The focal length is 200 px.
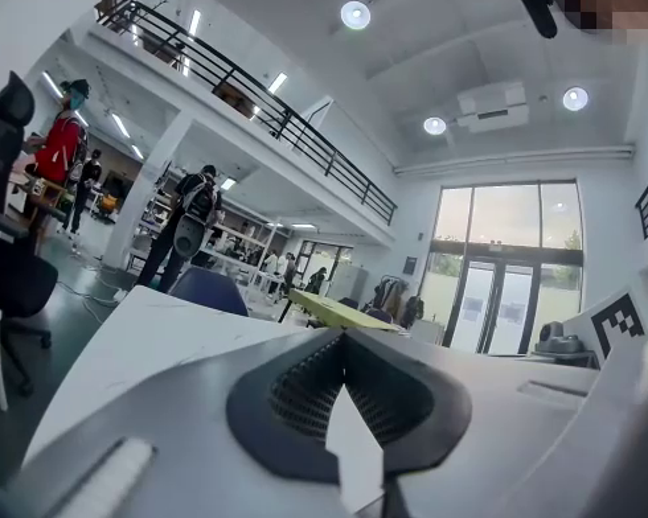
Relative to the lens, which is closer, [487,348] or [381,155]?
[487,348]

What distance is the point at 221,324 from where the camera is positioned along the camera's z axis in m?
0.584

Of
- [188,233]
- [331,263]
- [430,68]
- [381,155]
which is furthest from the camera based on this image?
[331,263]

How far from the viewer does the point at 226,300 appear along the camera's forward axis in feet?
3.199

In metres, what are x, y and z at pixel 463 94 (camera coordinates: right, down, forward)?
(3.004, -3.524, 2.835)

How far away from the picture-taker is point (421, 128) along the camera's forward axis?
4494 millimetres

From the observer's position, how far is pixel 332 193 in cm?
388.8

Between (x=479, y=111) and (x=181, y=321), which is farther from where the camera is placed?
(x=479, y=111)

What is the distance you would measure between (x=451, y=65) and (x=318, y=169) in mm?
3720

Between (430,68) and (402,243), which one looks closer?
(430,68)

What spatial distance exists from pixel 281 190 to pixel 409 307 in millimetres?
3777

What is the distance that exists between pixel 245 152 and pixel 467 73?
15.551ft

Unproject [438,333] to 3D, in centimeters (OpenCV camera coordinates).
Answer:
(241.6, 168.2, 385.3)

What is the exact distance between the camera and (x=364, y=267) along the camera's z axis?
572.3cm

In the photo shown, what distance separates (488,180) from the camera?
3.939m

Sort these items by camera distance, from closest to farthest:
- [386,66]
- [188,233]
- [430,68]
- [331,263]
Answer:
[188,233] < [430,68] < [386,66] < [331,263]

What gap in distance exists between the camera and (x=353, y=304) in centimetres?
256.2

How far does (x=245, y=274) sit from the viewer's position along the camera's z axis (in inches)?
125.43

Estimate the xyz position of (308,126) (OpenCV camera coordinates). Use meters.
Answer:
(-0.342, -2.570, 3.381)

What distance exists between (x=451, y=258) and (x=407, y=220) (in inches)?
64.10

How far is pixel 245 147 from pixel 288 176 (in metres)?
0.877

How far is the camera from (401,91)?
143.23 inches

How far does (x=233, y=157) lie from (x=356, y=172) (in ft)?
9.371
